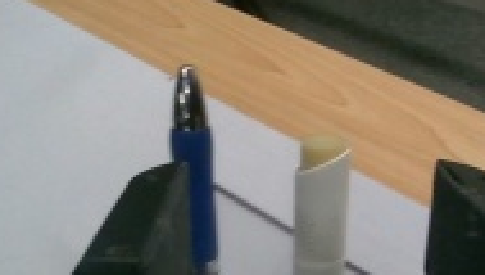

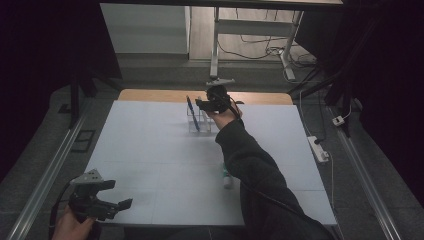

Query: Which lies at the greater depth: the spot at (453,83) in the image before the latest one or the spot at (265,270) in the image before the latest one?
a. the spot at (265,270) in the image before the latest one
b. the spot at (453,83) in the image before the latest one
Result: b. the spot at (453,83) in the image before the latest one
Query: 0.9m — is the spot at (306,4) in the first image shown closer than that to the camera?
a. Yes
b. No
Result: b. No
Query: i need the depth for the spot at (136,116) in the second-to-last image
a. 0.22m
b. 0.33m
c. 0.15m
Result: b. 0.33m
